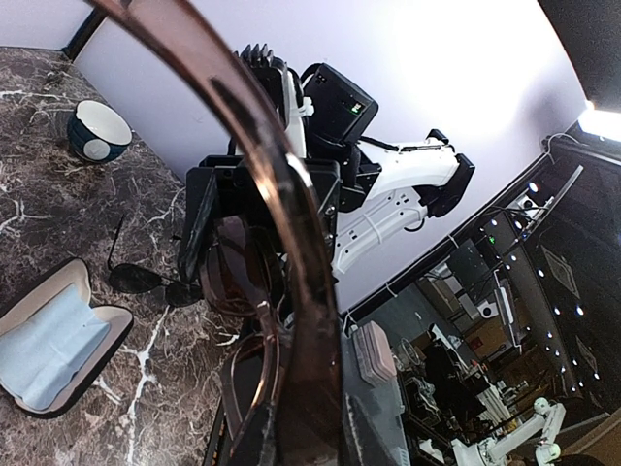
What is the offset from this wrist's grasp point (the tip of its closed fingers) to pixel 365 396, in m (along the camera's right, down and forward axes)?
(0.136, 0.303, 0.575)

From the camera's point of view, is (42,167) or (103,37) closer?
(42,167)

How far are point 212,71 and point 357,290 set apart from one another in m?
0.81

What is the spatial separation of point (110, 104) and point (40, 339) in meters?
0.67

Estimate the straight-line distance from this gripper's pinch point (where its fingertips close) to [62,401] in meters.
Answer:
0.22

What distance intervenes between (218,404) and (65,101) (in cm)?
58.2

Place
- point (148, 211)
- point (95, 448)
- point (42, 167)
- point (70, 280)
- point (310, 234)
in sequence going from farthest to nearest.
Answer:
point (148, 211) > point (42, 167) > point (70, 280) > point (95, 448) > point (310, 234)

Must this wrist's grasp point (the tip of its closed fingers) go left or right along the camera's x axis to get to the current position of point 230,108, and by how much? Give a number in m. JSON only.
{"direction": "left", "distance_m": 0.018}

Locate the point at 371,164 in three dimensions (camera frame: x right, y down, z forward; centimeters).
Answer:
(7.7, -7.8, 36.3)

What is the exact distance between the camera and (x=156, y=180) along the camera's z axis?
0.60m

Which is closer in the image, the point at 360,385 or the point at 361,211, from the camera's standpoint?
the point at 361,211

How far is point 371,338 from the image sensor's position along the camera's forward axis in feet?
2.58

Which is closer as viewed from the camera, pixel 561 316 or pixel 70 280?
pixel 70 280

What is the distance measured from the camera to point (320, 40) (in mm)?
629

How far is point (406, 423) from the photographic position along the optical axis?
28.00 inches

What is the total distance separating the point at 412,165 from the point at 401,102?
33.2 centimetres

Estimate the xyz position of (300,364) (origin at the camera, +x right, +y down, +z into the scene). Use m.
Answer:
(-0.001, 0.035, 0.084)

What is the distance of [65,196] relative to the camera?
1.220 feet

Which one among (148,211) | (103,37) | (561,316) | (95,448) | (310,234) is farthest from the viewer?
(561,316)

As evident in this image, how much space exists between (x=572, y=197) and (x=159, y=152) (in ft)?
14.44

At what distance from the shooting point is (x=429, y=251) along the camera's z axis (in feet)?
2.57

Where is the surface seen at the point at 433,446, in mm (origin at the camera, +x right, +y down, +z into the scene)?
(343, 553, 705)

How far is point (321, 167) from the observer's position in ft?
0.73

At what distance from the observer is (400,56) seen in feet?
2.06

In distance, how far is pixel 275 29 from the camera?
0.62m

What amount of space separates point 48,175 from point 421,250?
0.78m

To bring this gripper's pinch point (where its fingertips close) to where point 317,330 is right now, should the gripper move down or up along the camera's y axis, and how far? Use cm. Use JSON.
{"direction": "up", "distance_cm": 2.9}
